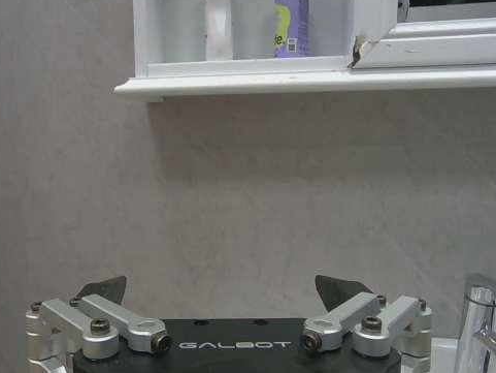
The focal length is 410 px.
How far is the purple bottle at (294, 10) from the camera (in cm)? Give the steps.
Real span ≈ 4.0 cm
Edge pixels: (275, 10), (307, 10)
Apparent span = 307 - 275 = 32 px
Distance = focal length * real span / apparent span = 410 * 4.0 / 32 = 51.2 cm
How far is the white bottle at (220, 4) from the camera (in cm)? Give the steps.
Real span ≈ 3.3 cm
Edge pixels: (205, 5), (230, 4)
Apparent span = sqrt((230 - 205)^2 + (5 - 4)^2) = 25 px
Distance = focal length * real span / apparent span = 410 * 3.3 / 25 = 54.1 cm
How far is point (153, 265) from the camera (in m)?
0.667
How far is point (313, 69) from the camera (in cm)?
48.5
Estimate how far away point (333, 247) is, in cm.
61.0
